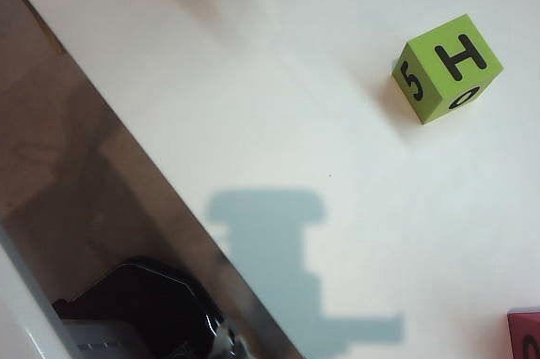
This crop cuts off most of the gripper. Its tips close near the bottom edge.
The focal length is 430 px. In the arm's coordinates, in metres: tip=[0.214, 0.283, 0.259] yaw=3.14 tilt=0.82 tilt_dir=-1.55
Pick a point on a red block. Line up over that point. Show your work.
Red block: at (539, 334)
Going straight down, the gripper lands at: (271, 316)
Gap right in the image ~ 0.173 m
Gap up in the image ~ -0.006 m
Image right, in the arm's axes = (cos(yaw), sin(yaw)) = (cos(3.14), sin(3.14)) = (-1.000, 0.002)
Image up, in the arm's axes = (-sin(yaw), cos(yaw)) = (-0.002, -1.000)
Move = gap right * image right + gap up * image up = 0.173 * (-1.000, 0.002) + (-0.006) * (-0.002, -1.000) = (-0.173, 0.006) m
Goal = tip + move = (0.214, 0.283) + (-0.173, 0.006) = (0.041, 0.289) m
Distance to move = sqrt((-0.173)**2 + 0.006**2) = 0.173 m
Already lined up (within 0.02 m)? 0.173 >= 0.02, so no
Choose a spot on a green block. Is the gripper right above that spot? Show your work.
Green block: at (445, 68)
Going straight down, the gripper lands at: (271, 316)
Gap right in the image ~ 0.123 m
Gap up in the image ~ 0.174 m
Image right, in the arm's axes = (cos(yaw), sin(yaw)) = (cos(3.14), sin(3.14)) = (-1.000, 0.002)
Image up, in the arm's axes = (-sin(yaw), cos(yaw)) = (-0.002, -1.000)
Move = gap right * image right + gap up * image up = 0.123 * (-1.000, 0.002) + 0.174 * (-0.002, -1.000) = (-0.123, -0.174) m
Goal = tip + move = (0.214, 0.283) + (-0.123, -0.174) = (0.091, 0.109) m
Distance to move = sqrt((-0.123)**2 + (-0.174)**2) = 0.213 m
Lined up (within 0.02 m)? 0.213 >= 0.02, so no
